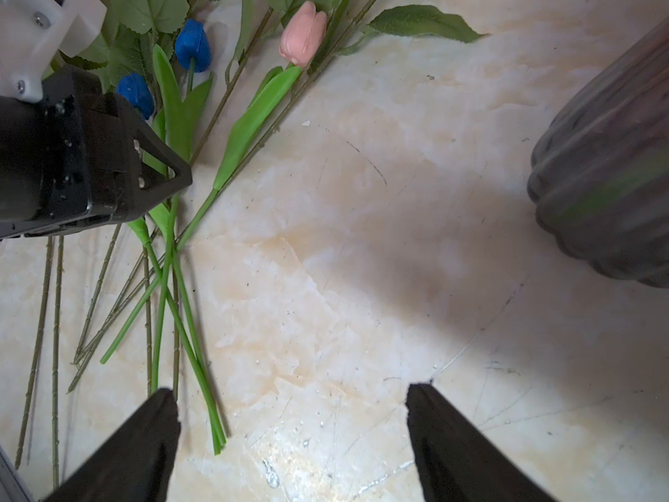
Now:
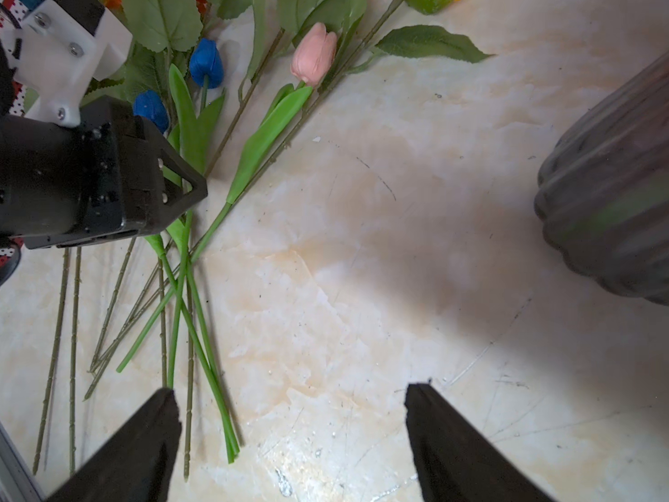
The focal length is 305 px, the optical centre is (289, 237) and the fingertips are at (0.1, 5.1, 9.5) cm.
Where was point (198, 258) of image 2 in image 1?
[184, 246]
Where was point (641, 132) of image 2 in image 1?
[636, 107]
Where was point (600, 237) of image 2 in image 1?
[593, 218]
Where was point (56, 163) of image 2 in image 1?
[13, 140]
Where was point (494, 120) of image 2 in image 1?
[487, 101]
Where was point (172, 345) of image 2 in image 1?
[158, 335]
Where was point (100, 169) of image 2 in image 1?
[64, 148]
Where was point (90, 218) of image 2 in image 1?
[55, 202]
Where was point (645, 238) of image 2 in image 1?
[641, 216]
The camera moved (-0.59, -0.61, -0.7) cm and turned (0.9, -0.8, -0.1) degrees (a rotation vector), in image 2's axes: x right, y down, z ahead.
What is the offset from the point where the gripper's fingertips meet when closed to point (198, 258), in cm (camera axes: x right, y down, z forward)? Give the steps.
Match in image 1: (184, 246)
Lens distortion: small
With the camera's turn undone = (184, 246) rotated by (-0.9, 0.8, 0.1) degrees = (189, 251)
Disparity in x = 189 − 198 = -9 px, too small to triangulate
Depth by eye ≈ 28.6 cm
Right of the camera = (x − centre x) × depth / focal length = (198 − 289) × 28.6 / 305 = -8.5 cm
Down from the camera = (y − centre y) × depth / focal length = (258 − 237) × 28.6 / 305 = 2.0 cm
Offset = (right, down, depth) − fingertips = (-8.5, 2.0, 28.6) − (0.1, 5.1, 9.5) = (-8.6, -3.1, 19.1) cm
Between the fingers? no
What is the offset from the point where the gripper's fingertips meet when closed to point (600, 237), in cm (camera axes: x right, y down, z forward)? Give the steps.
Match in image 1: (593, 218)
Lens distortion: small, but non-square pixels can throw off triangulation
Depth by eye ≈ 14.4 cm
Right of the camera = (x − centre x) × depth / focal length = (600 − 289) × 14.4 / 305 = 14.7 cm
Down from the camera = (y − centre y) × depth / focal length = (237 − 237) × 14.4 / 305 = 0.0 cm
Offset = (right, down, depth) − fingertips = (14.7, 0.0, 14.4) − (0.1, 5.1, 9.5) = (14.6, -5.1, 4.9) cm
Between the fingers? no
